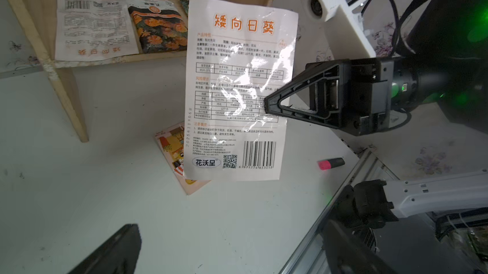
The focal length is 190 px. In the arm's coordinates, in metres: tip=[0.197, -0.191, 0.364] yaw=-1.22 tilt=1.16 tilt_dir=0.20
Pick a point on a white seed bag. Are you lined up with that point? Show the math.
White seed bag: at (240, 38)
Spot straight below the gripper: (171, 271)
Error right in the picture ≈ 0.009 m
Error up in the picture ≈ 0.166 m
Picture right, in the arm's axes = (cos(yaw), sin(yaw)) = (cos(-1.22), sin(-1.22)) = (0.344, -0.939)
Picture up, in the arm's axes = (-sin(yaw), cos(yaw)) = (0.939, 0.344)
Move = error right · picture right + error up · picture up = 0.009 · (0.344, -0.939) + 0.166 · (0.939, 0.344) = (0.159, 0.049) m
Target = tip + move = (0.197, -0.191) + (0.159, 0.049) = (0.356, -0.142) m
Length of the move = √(0.159² + 0.049²) = 0.166 m
Lined up (within 0.02 m)? 0.166 ≥ 0.02, so no
